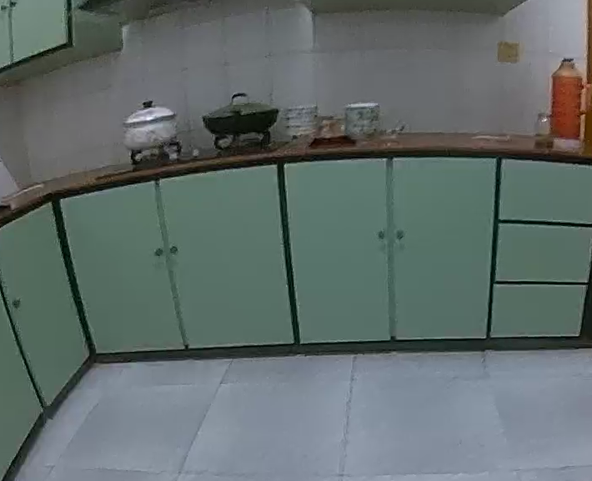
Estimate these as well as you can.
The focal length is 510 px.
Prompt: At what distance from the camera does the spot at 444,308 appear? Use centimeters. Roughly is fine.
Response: 182

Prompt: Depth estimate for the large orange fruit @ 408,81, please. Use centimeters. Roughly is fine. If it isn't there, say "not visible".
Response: not visible

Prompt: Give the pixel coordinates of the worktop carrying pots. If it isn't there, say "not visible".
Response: 152,127

